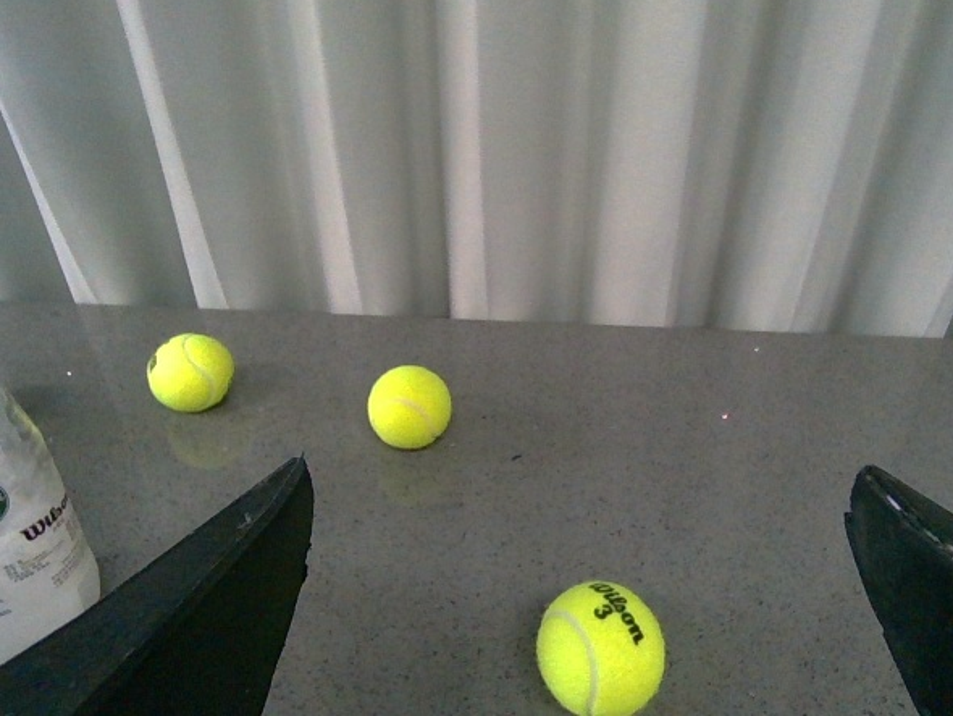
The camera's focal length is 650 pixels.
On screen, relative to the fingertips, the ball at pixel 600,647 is lower.
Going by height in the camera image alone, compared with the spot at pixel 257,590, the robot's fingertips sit higher.
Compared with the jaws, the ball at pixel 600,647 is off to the right.
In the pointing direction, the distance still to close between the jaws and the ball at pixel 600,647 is 12.0 centimeters.
